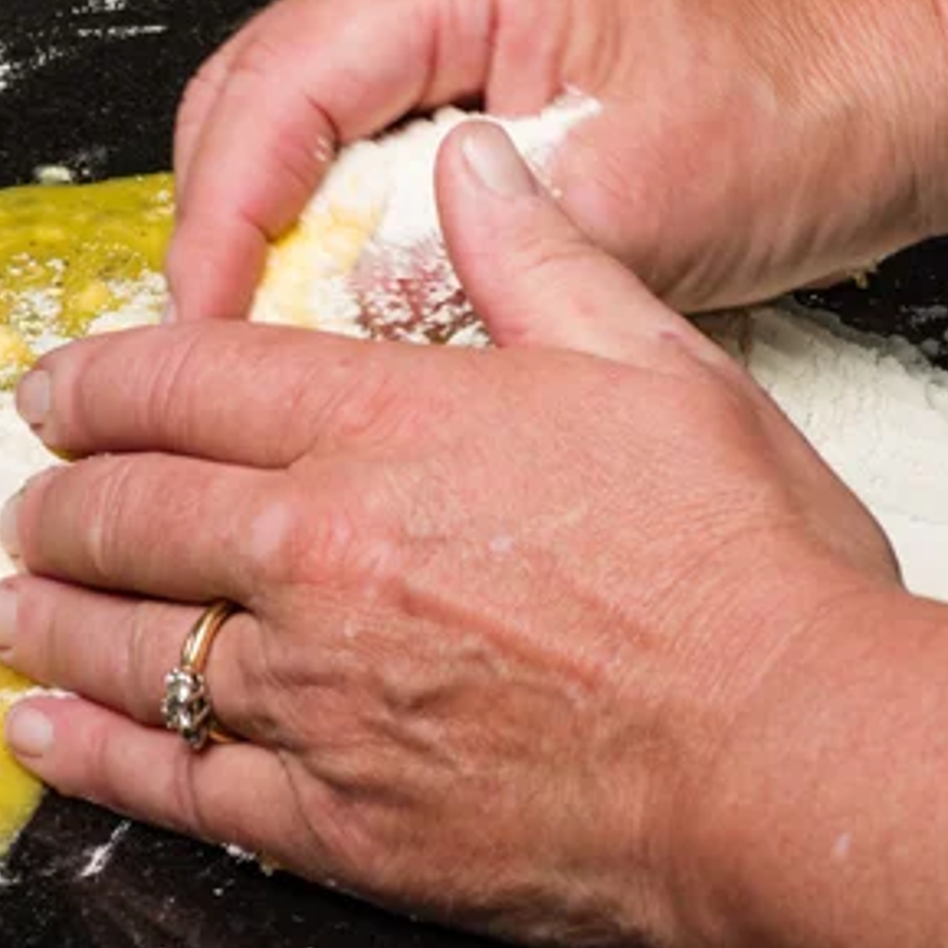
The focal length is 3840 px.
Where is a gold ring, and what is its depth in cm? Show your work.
Pixel: (191, 683)
Edge pixels: (188, 742), (208, 605)
Span in the image = sqrt((208 - 188)^2 + (742 - 605)^2) = 138 px
Real span ≈ 2.3 cm
Distance = focal length * real span / span in the image = 3840 * 2.3 / 138 = 64.0 cm
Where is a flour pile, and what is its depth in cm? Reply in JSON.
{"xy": [372, 208], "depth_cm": 67.7}
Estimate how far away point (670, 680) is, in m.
0.583
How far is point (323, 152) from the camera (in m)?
0.679
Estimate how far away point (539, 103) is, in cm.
68.3
